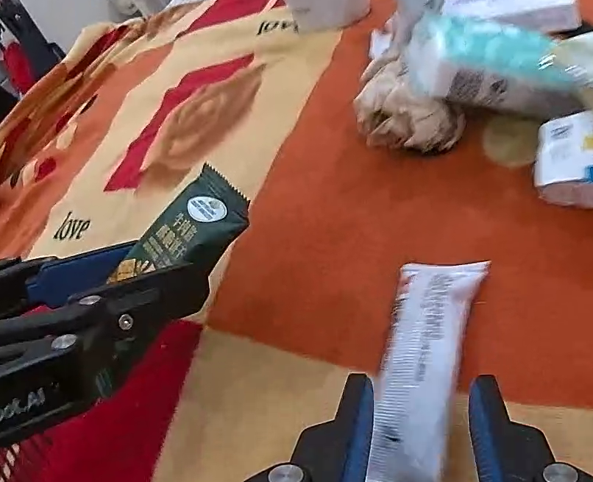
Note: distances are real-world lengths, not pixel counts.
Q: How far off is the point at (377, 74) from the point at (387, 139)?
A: About 3.6 cm.
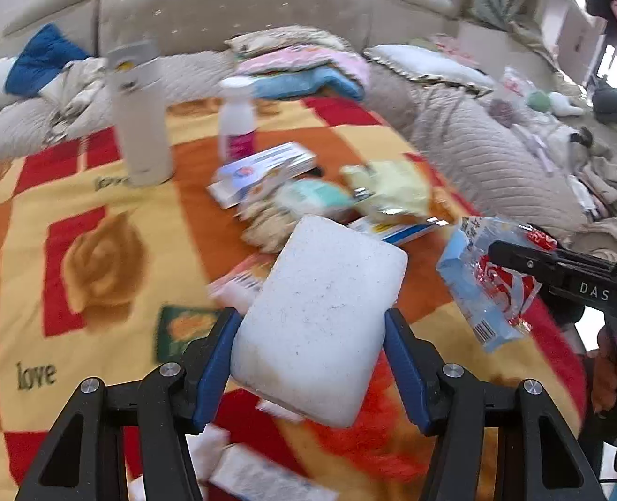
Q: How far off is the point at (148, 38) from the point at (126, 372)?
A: About 149.7 cm.
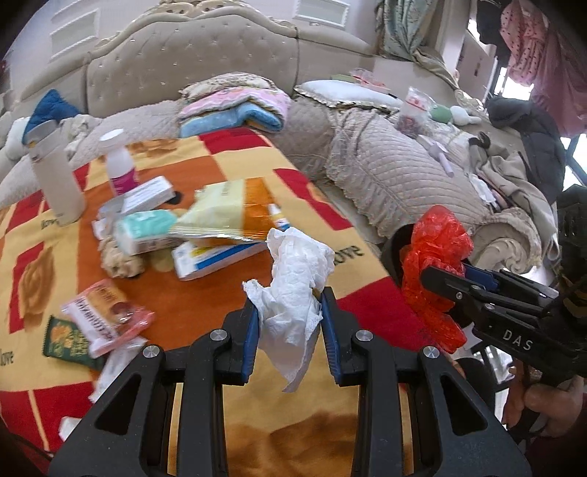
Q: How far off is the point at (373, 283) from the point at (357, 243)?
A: About 6.3 cm.
